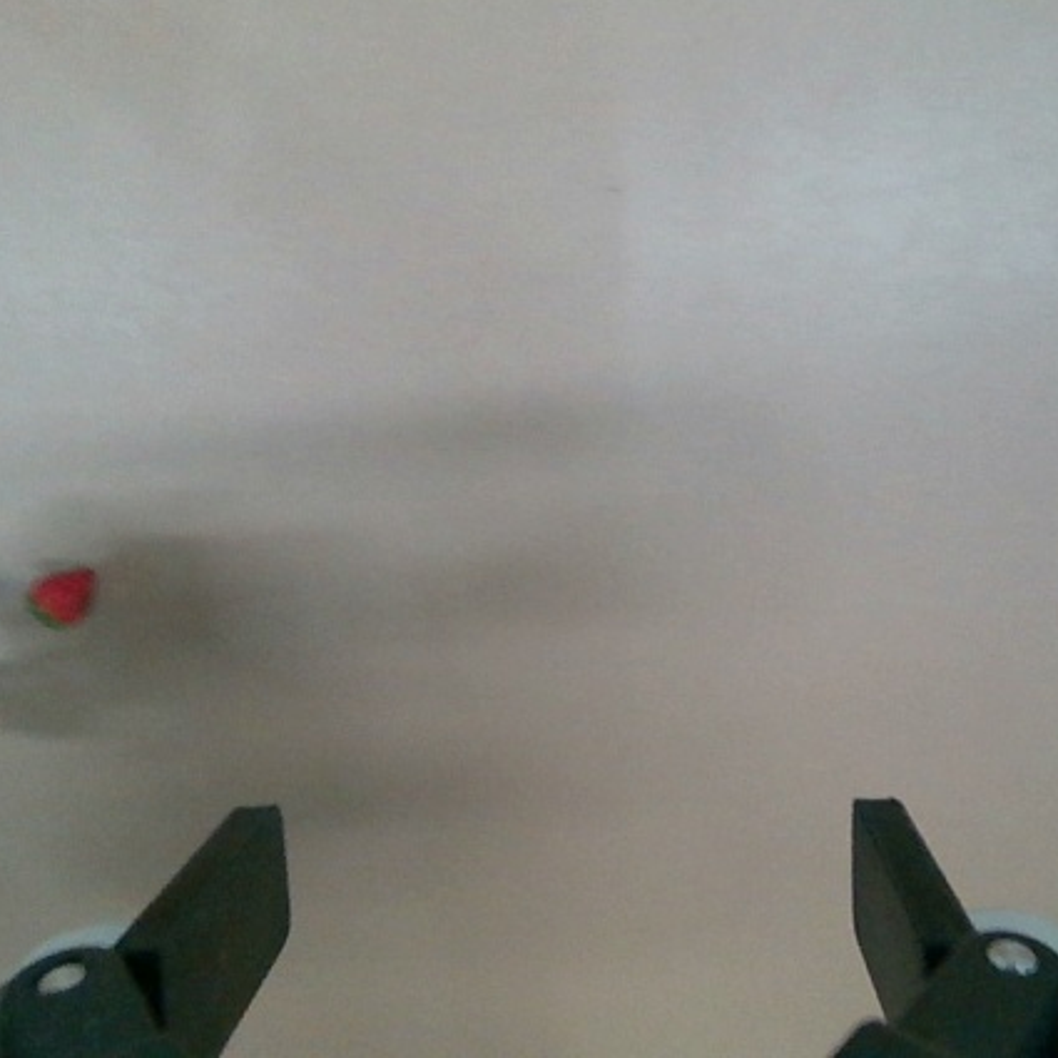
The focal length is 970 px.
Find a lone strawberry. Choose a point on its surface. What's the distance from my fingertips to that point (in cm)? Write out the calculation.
Where the fingertips would meet: pixel (570, 815), depth ≈ 16.4 cm
Lone strawberry: pixel (63, 593), depth ≈ 57.4 cm
Forward = object depth - fingertip depth = 57.4 - 16.4 = 41.0 cm
Right of the fingertips ≈ -33.2 cm
Down from the fingertips ≈ 1.8 cm
Total distance = sqrt(forward^2 + right^2 + down^2) = sqrt(41.0^2 + (-33.2)^2 + 1.8^2) = 52.8 cm
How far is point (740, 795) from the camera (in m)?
0.57
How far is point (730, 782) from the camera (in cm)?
57.4
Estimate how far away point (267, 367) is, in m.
0.55
